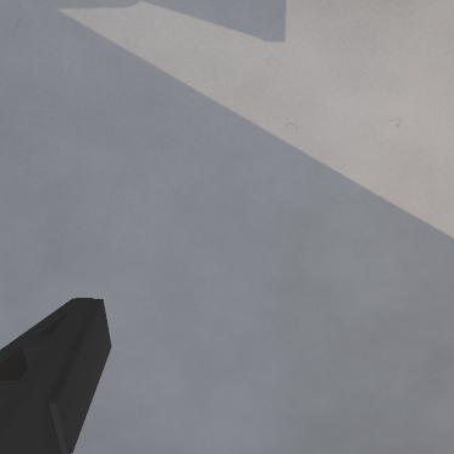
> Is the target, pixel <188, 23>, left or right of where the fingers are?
left
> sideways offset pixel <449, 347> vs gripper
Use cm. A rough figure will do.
7 centimetres to the right
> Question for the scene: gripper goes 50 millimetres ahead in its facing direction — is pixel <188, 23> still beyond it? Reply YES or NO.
YES
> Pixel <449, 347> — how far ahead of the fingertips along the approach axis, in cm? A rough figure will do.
10 centimetres
